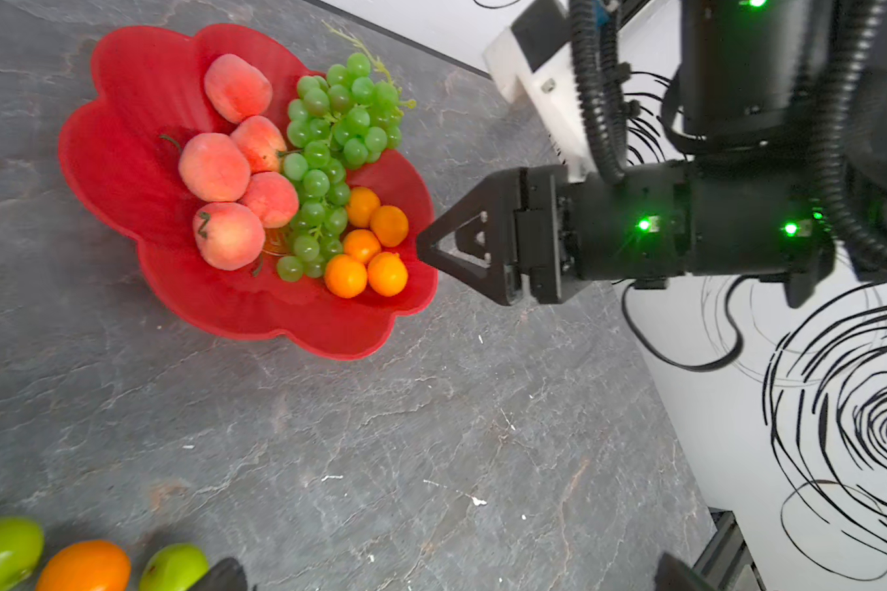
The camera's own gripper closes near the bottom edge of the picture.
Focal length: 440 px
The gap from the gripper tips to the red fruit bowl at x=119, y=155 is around 30 centimetres.
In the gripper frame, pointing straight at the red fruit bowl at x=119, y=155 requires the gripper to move up.
